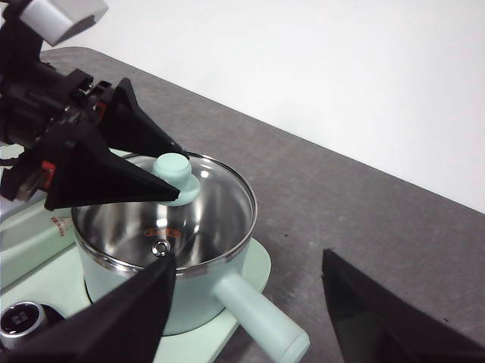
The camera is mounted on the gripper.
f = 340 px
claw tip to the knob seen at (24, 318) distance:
24.2 cm
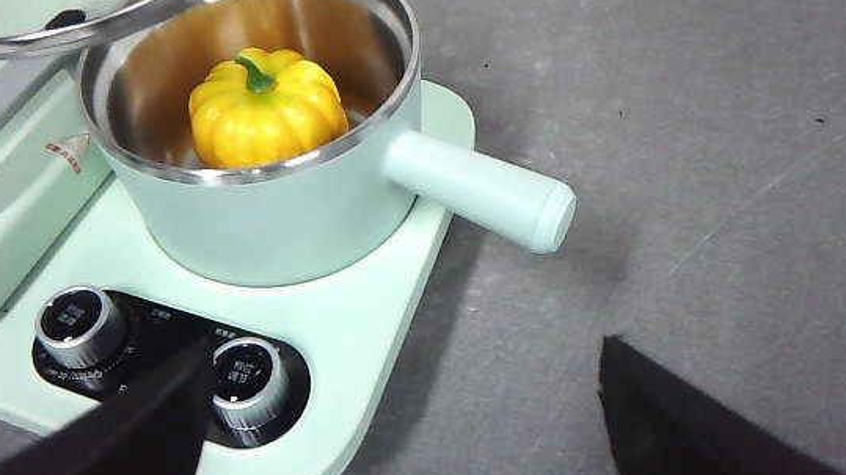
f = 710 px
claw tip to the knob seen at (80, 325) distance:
23.8 cm
